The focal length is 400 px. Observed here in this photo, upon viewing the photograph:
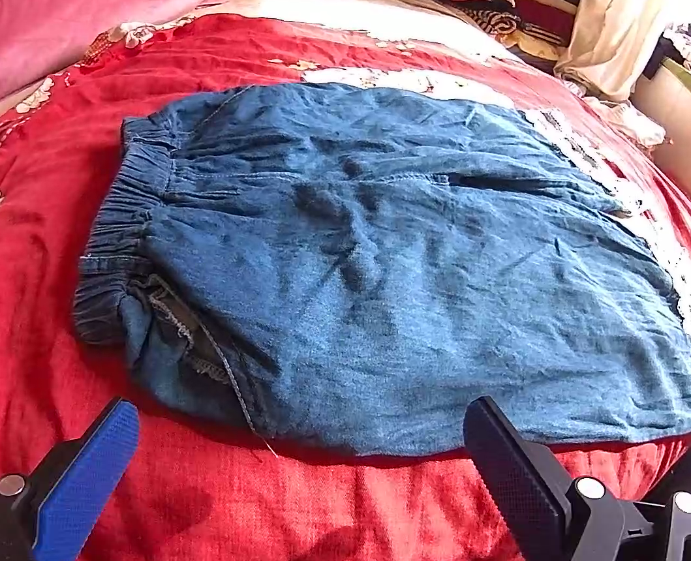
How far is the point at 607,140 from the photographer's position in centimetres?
49.3

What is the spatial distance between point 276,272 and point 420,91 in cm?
34.9

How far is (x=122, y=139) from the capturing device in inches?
10.24

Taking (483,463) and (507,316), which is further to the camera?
(507,316)

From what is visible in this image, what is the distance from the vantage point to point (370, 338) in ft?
0.618

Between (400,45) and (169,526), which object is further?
(400,45)

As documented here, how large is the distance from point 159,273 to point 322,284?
80mm

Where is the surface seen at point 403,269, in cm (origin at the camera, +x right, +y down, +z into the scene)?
(3.2, -0.6, 22.0)

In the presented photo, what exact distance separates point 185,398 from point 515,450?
0.134 m

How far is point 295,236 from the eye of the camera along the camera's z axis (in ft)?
0.744

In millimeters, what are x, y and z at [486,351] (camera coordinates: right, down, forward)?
(75, 37, 202)

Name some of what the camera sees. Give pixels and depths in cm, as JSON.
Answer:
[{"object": "red floral bedspread", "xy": [235, 516], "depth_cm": 14.7}]

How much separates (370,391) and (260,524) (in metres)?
0.077

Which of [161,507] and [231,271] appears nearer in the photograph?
[161,507]

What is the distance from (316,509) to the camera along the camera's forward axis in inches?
6.16

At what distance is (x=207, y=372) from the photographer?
162 mm

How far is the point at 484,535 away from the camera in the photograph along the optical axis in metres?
0.165

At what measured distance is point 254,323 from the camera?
6.46 inches
